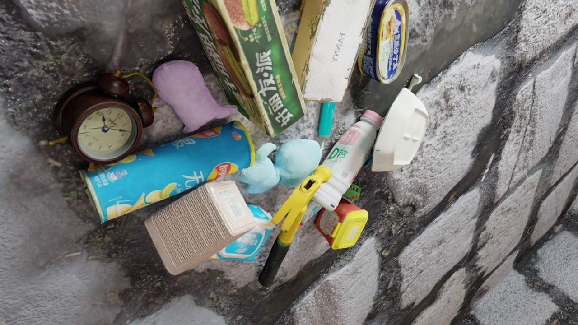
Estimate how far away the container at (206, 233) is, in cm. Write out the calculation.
Opposite edges: (156, 250), (244, 200)
Physical span across the view ≈ 14.0 cm
Apparent span = √((244 - 156)² + (250 - 200)²) = 101 px
Focal length ≈ 410 px
Depth = focal length × physical span / apparent span = 410 × 14.0 / 101 = 56.8 cm
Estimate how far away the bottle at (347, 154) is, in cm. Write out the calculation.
Opposite edges: (374, 112), (316, 203)
Physical span across the view ≈ 20.1 cm
Apparent span = √((374 - 316)² + (203 - 112)²) = 108 px
Depth = focal length × physical span / apparent span = 410 × 20.1 / 108 = 76.3 cm
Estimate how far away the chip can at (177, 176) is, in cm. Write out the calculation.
Opposite edges: (88, 197), (251, 140)
Physical span across the view ≈ 22.6 cm
Apparent span = √((251 - 88)² + (197 - 140)²) = 173 px
Depth = focal length × physical span / apparent span = 410 × 22.6 / 173 = 53.6 cm
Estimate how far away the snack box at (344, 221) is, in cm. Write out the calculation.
Opposite edges: (354, 204), (331, 247)
Physical span across the view ≈ 10.2 cm
Apparent span = √((354 - 331)² + (247 - 204)²) = 49 px
Depth = focal length × physical span / apparent span = 410 × 10.2 / 49 = 85.3 cm
